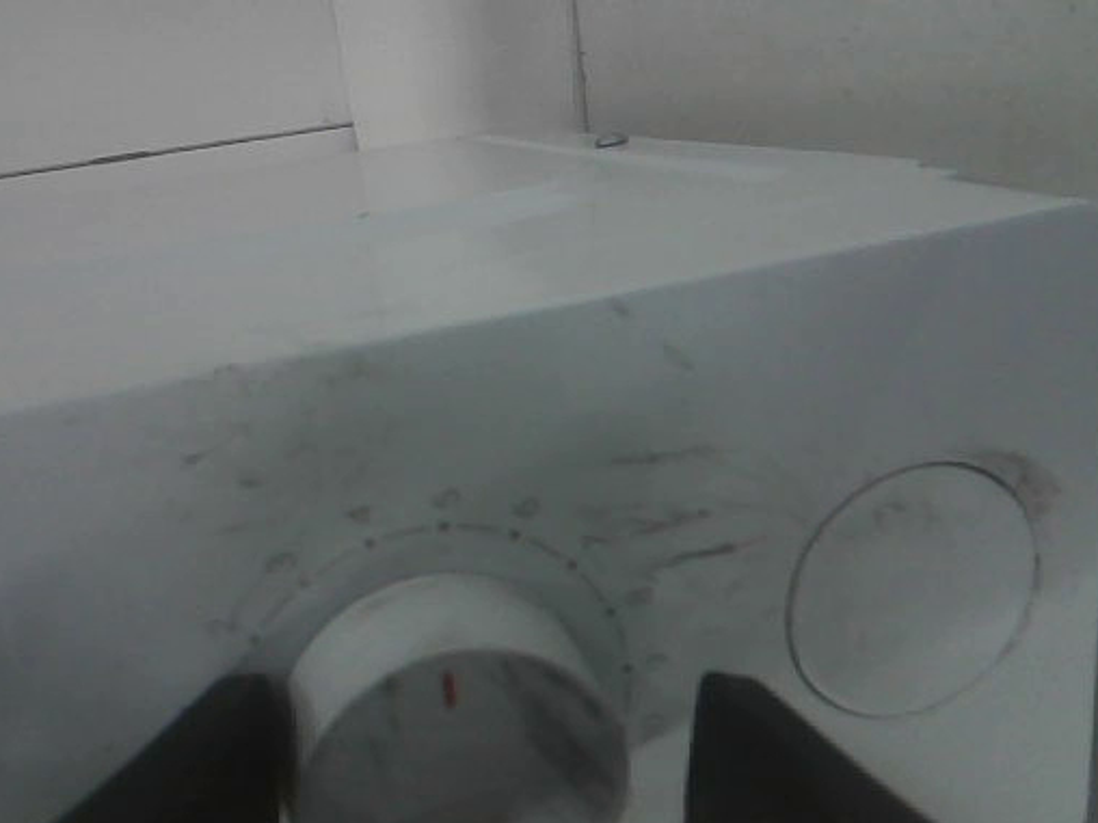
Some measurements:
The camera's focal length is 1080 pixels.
What would you say the width of the round button is? Round it.
Answer:
3 centimeters
How far is the round button from me, looking through this camera? Round it.
Answer:
14 centimeters
